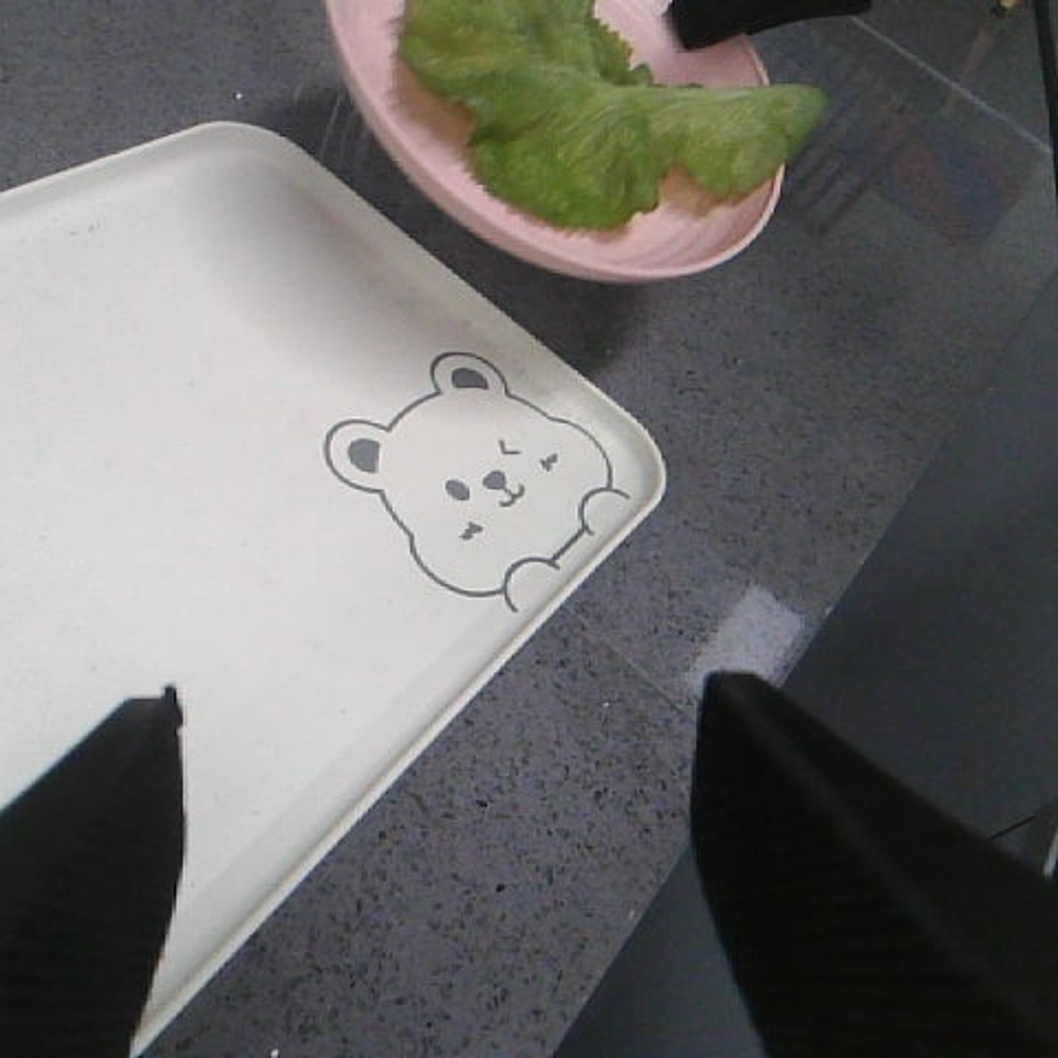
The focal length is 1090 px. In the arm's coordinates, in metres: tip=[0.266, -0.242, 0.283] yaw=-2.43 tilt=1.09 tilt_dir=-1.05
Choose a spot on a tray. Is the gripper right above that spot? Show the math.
Tray: at (87, 554)
Where the gripper would land: below the image
Gap right in the image ≈ -0.041 m
Gap up in the image ≈ 0.152 m
Image right, in the arm's axes = (cos(yaw), sin(yaw)) = (cos(-2.43), sin(-2.43)) = (-0.757, -0.653)
Image up, in the arm's axes = (-sin(yaw), cos(yaw)) = (0.653, -0.757)
Move = gap right × image right + gap up × image up = -0.041 × (-0.757, -0.653) + 0.152 × (0.653, -0.757) = (0.130, -0.088) m
Target = tip + move = (0.266, -0.242) + (0.130, -0.088) = (0.396, -0.330) m
Distance to move = √(0.130² + (-0.088)²) = 0.157 m
Lined up (within 0.02 m)? 0.157 ≥ 0.02, so no
